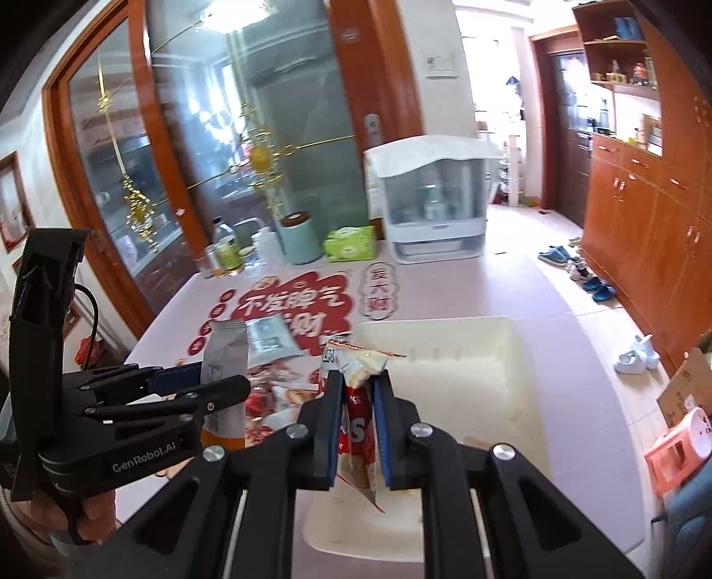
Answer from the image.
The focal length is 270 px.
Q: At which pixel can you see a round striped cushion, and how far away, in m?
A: This image doesn't seem to have a round striped cushion in it.
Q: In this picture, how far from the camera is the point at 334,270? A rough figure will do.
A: 0.70 metres.
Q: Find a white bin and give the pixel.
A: 445,356
